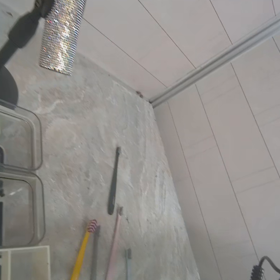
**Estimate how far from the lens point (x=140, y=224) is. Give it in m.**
The depth is 0.564 metres.

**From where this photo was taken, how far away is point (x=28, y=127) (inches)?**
The depth is 11.7 inches.

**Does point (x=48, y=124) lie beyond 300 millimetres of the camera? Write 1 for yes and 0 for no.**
1

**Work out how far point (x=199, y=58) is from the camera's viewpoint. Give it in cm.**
82.4 centimetres or so.

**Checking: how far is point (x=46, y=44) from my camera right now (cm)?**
26.8 centimetres, roughly.

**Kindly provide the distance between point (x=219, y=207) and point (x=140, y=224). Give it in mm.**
They're about 322 millimetres apart.

